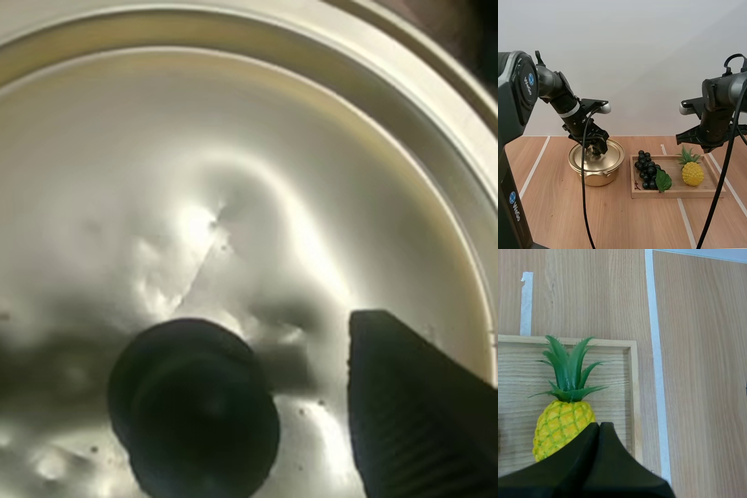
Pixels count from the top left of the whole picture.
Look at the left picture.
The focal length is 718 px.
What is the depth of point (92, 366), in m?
0.126
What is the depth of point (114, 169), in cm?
13.6
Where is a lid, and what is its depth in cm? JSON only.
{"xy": [180, 179], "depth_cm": 13.7}
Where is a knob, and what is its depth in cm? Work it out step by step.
Pixel: (192, 412)
Opposite edges: (124, 449), (268, 384)
Apparent size = sqrt((268 - 124)^2 + (449 - 384)^2) = 158 px
Physical size ≈ 2.4 cm
Distance = focal length * physical size / apparent size = 718 * 2.4 / 158 = 10.9 cm
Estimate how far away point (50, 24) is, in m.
0.133
